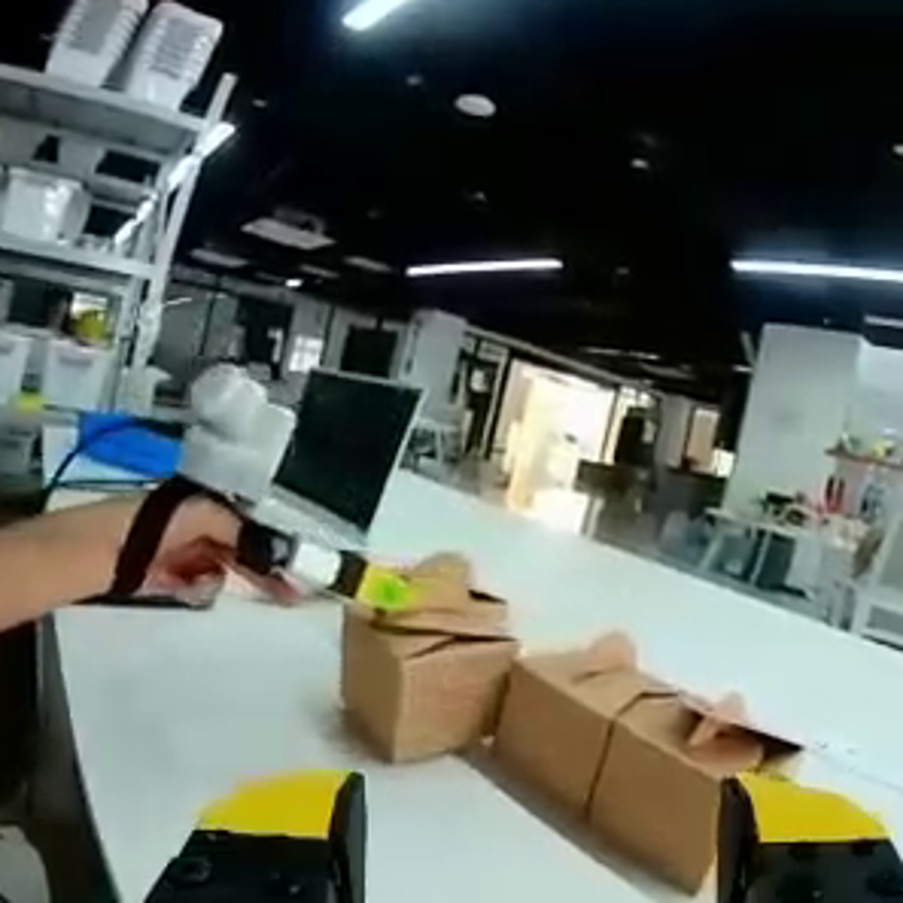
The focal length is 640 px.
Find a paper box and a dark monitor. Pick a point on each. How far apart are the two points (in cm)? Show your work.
Paper box: at (427, 661), depth: about 39.3 cm
Dark monitor: at (354, 418), depth: about 98.3 cm
Offset in the image plane: about 31.2 cm
Depth offset = 98.3 - 39.3 = 59.0 cm
Total distance = sqrt(offset in the image plane^2 + depth offset^2) = sqrt(31.2^2 + 59.0^2) = 66.7 cm
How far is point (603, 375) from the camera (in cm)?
535.8
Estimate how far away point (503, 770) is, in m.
0.432
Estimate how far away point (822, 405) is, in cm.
487.4
